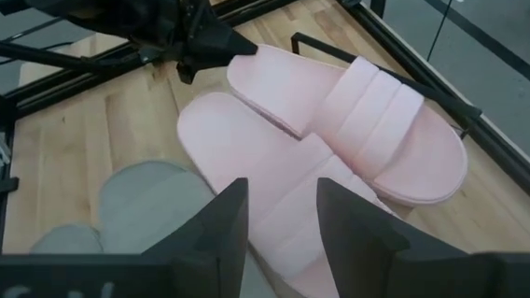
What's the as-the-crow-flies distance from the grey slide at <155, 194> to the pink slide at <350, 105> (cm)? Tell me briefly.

approx 18.7 cm

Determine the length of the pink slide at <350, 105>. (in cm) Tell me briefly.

around 23.6 cm

